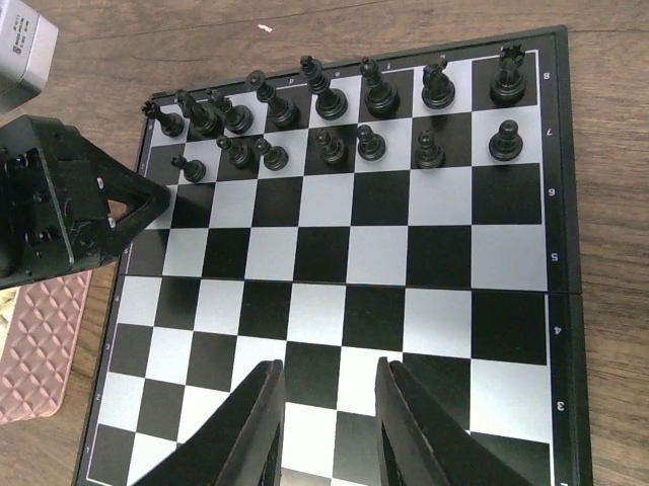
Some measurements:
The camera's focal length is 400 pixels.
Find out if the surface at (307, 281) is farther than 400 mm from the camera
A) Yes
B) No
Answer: B) No
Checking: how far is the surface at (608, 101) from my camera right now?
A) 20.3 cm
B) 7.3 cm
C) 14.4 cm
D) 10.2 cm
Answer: A) 20.3 cm
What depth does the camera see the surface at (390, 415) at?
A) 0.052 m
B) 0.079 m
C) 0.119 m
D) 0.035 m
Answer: B) 0.079 m
